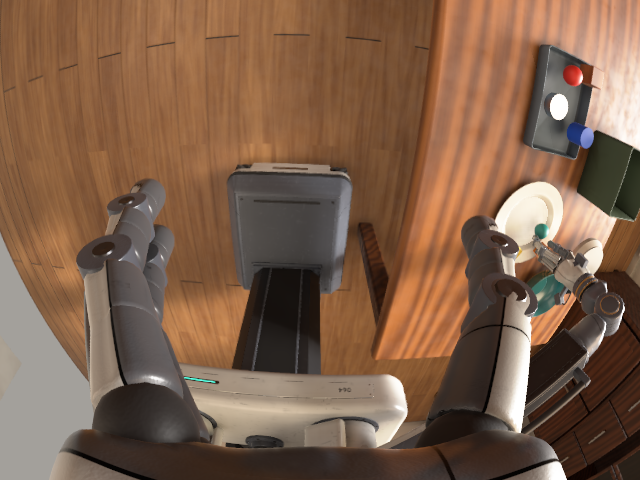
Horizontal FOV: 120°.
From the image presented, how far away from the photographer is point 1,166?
116.7 centimetres

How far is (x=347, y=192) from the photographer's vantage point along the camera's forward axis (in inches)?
44.19

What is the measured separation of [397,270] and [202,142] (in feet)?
3.287

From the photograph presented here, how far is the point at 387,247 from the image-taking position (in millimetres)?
1515

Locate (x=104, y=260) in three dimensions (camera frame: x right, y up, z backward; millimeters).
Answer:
(-55, -5, -64)

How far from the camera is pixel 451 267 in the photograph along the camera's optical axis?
682 mm

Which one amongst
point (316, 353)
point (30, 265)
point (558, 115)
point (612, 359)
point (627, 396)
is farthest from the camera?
point (30, 265)

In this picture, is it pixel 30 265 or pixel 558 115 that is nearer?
pixel 558 115

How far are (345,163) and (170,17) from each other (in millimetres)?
1001

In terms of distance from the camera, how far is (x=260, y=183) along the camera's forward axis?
109.1 centimetres

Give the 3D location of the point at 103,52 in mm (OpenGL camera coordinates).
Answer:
(-980, 849, -947)

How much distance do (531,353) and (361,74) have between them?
2.632 m

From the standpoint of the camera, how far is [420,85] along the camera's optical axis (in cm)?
109.5

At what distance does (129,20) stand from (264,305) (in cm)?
134.0

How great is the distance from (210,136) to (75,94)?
792mm

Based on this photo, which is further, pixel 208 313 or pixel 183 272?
pixel 208 313

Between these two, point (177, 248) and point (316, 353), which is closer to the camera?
point (316, 353)

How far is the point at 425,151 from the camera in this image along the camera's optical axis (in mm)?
537

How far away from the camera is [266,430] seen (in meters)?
0.546

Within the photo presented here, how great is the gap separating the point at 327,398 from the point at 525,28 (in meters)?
0.804

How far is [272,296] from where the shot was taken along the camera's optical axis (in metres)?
1.081

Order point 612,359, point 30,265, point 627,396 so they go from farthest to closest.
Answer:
1. point 30,265
2. point 612,359
3. point 627,396

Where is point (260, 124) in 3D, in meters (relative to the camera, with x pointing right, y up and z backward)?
(-0.247, 0.479, -1.186)
